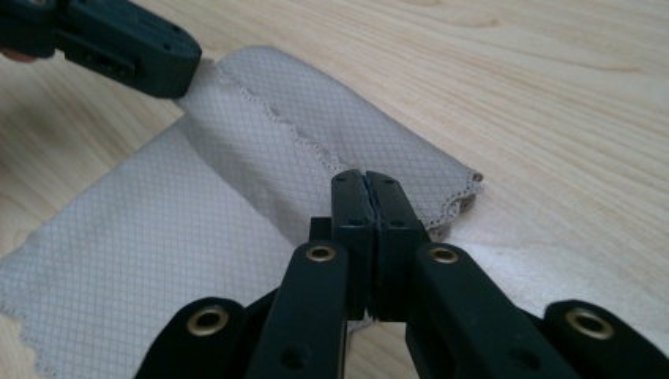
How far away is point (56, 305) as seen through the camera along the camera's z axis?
0.132 meters

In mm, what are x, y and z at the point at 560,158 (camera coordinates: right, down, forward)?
(90, -13, 135)

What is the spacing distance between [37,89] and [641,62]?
314 mm

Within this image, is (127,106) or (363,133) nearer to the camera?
(363,133)

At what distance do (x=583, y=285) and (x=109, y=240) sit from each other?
0.565 feet

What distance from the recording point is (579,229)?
121 mm

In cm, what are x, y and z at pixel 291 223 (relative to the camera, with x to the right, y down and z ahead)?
(-1.5, 1.1, 12.0)

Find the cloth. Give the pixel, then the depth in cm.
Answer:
(160, 229), 13.4 cm

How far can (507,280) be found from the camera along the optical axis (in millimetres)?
116

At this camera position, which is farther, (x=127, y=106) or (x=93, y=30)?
(x=127, y=106)

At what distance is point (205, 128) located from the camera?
0.130 m

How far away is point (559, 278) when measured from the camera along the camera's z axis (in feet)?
0.375

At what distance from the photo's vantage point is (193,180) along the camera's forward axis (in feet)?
0.485

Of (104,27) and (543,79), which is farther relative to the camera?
(543,79)

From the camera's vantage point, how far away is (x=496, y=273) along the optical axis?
0.386 feet

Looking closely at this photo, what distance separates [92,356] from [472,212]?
0.486ft

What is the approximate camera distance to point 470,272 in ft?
0.217

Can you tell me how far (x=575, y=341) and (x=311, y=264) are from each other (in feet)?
0.149
